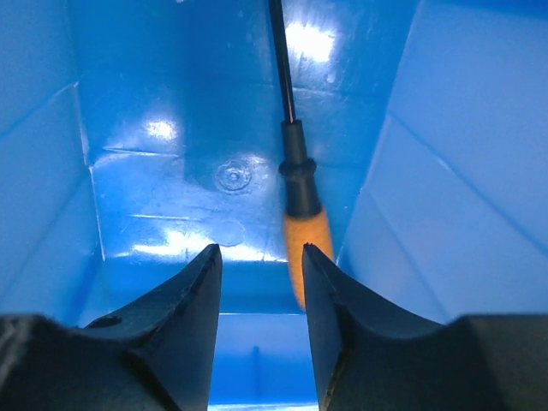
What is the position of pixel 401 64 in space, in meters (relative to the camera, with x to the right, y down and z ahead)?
(0.053, -0.059, 0.156)

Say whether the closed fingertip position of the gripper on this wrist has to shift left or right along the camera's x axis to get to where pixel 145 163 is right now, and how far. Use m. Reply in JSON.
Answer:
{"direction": "left", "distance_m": 0.054}

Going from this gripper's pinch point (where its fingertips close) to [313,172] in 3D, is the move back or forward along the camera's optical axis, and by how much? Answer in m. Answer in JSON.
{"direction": "forward", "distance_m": 0.024}

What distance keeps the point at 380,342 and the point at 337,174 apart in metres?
0.140

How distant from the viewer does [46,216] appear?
132 millimetres

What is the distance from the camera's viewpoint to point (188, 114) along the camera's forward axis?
156 millimetres

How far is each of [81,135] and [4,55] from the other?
5.3cm

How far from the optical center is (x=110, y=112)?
0.152 metres

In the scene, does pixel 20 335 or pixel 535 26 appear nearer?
pixel 20 335

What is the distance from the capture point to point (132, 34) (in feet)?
0.451

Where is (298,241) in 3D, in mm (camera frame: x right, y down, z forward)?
(12, 18, 185)

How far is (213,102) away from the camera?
155 mm

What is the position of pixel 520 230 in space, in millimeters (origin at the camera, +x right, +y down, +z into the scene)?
(67, 7, 101)

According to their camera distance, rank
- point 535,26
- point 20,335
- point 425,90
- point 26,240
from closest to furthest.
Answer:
point 20,335 < point 535,26 < point 26,240 < point 425,90

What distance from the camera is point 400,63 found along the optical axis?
0.512 ft

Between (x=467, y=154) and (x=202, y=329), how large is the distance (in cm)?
9.8

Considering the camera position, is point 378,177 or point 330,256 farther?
point 330,256

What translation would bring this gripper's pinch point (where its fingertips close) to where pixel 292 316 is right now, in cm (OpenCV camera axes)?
(1.5, 4.8, 7.4)

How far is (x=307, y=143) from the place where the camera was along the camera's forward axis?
0.170 m

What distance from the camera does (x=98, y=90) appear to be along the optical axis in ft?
0.480

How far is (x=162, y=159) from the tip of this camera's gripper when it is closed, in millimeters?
63

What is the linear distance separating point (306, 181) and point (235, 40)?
0.067 meters

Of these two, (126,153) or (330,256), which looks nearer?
(126,153)

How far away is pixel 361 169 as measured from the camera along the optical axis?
181mm

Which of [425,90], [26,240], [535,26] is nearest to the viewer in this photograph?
[535,26]

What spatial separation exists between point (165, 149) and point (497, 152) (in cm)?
12.6
